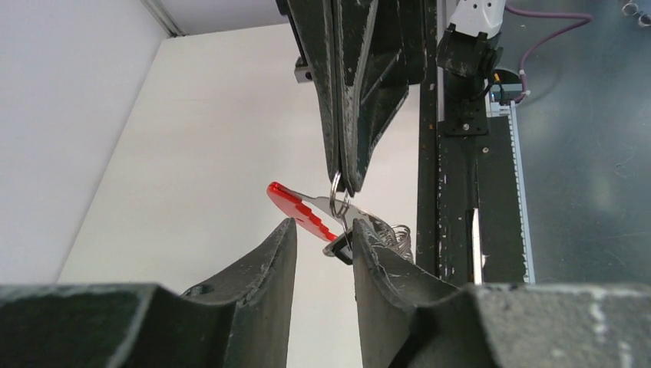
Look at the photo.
closest to lens, the surface at column 502, row 125 or the surface at column 129, row 233: the surface at column 502, row 125
closest to lens, the surface at column 448, row 156 or the surface at column 58, row 27: the surface at column 448, row 156
closest to lens, the surface at column 505, row 308 or the surface at column 121, row 132: the surface at column 505, row 308
the surface at column 129, row 233 to the surface at column 448, row 156 straight line: 25.3 inches
the surface at column 458, row 163 depth (from camera): 22.0 inches
